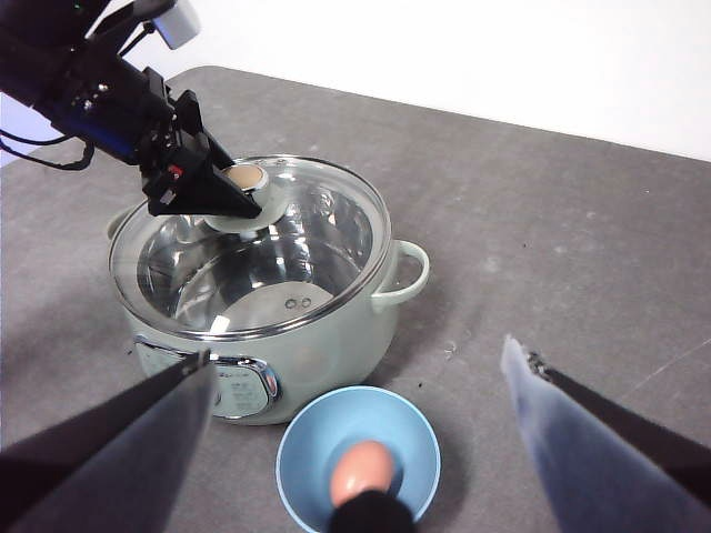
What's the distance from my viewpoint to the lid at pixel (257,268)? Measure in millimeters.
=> It's about 523 mm away.
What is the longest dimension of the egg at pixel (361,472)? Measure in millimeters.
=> I make the egg at pixel (361,472) about 51 mm.
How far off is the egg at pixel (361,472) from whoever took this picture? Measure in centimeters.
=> Roughly 37.8 cm.
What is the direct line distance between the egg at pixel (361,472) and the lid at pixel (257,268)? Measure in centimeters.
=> They're about 23.8 cm apart.
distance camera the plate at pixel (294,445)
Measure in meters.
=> 0.386 m, roughly.
